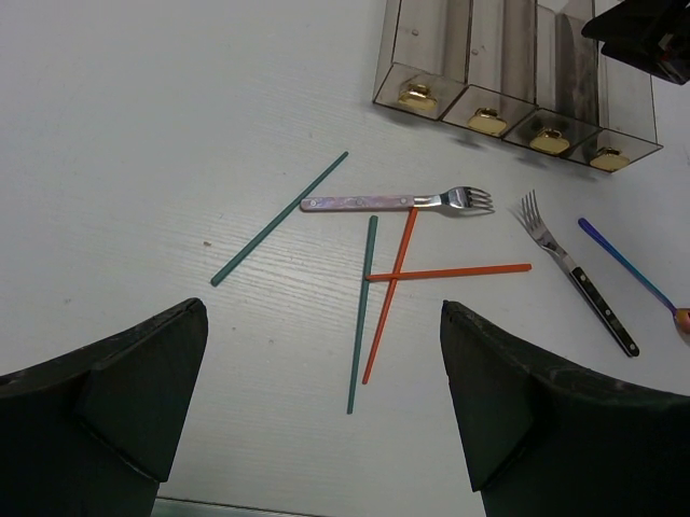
viewer distance to the spot at column 201, row 113 (m): 0.410
the spot at column 189, row 492/the spot at column 468, row 213 closer to camera: spot at column 189, row 492
estimated depth of the spot at column 343, row 275 (m): 0.404
distance camera to the spot at column 495, row 289 (m): 0.440
the spot at column 174, row 72 camera range (m): 0.414
